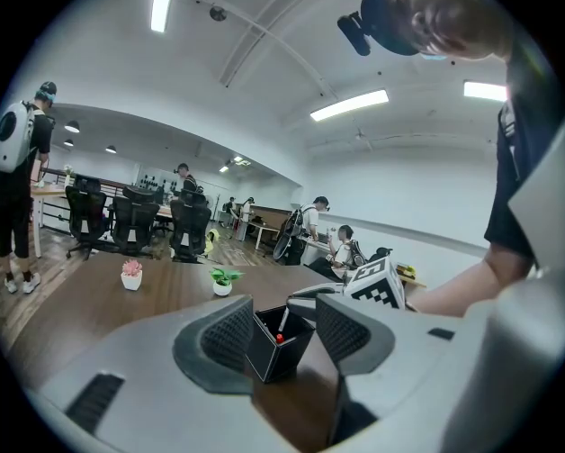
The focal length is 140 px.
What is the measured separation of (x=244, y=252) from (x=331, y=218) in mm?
2328

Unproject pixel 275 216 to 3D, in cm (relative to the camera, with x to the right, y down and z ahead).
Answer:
(-22.6, -33.2, 451.1)

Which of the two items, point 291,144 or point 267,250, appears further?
point 267,250

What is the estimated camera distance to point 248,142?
251.8 centimetres

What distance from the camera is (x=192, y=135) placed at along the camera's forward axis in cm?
193.9

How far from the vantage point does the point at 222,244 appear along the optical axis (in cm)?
359.8

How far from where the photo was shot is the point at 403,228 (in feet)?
6.308

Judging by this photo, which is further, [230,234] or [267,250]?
[230,234]

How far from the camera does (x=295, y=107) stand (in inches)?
91.51

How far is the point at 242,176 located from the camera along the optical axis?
17.483 ft

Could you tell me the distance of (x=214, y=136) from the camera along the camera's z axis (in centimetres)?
209.9

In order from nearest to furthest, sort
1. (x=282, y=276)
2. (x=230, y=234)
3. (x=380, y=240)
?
(x=282, y=276)
(x=380, y=240)
(x=230, y=234)

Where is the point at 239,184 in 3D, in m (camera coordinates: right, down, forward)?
(-1.775, -1.760, 5.371)

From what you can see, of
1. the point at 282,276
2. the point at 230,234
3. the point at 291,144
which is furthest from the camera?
the point at 230,234

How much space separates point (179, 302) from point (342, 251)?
6.353ft

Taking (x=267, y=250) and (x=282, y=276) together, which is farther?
(x=267, y=250)

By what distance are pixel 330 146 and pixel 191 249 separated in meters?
3.458

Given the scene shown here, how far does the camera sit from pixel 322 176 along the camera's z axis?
10.713 feet

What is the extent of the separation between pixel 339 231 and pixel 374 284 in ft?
7.309

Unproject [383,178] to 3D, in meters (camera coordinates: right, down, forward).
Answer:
(1.989, -0.943, 2.227)

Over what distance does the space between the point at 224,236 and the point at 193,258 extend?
2.995 meters

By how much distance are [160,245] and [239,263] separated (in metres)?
1.642

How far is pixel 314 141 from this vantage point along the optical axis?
10.378 feet
